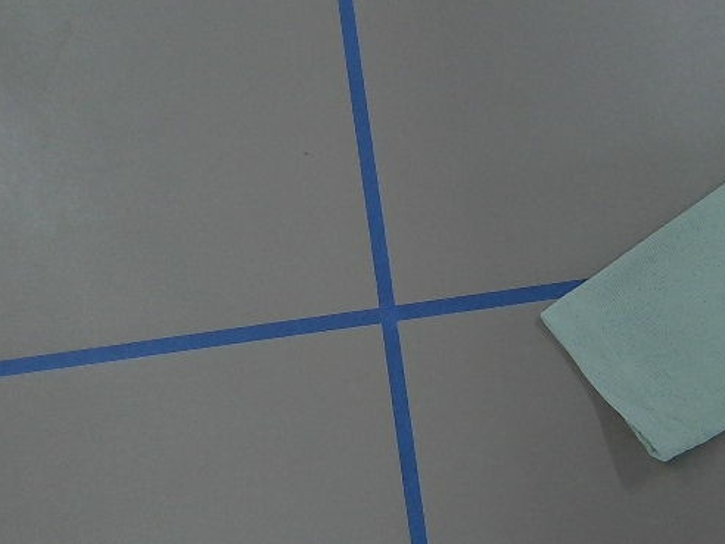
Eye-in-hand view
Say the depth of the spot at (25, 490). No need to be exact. about 0.43 metres
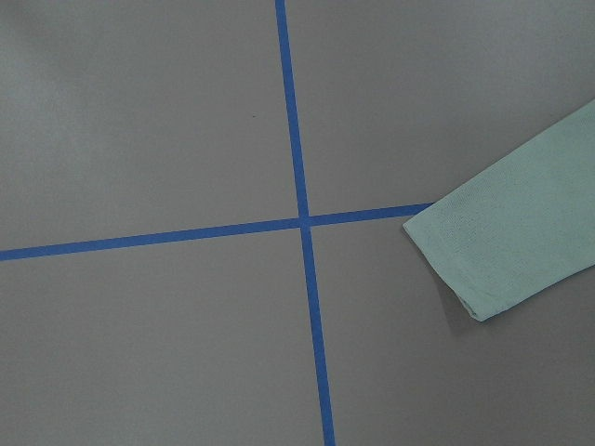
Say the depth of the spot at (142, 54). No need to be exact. about 0.45 metres
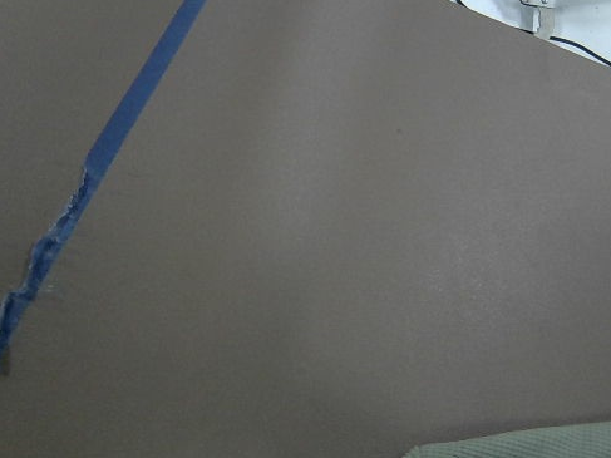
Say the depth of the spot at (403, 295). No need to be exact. about 0.25 metres
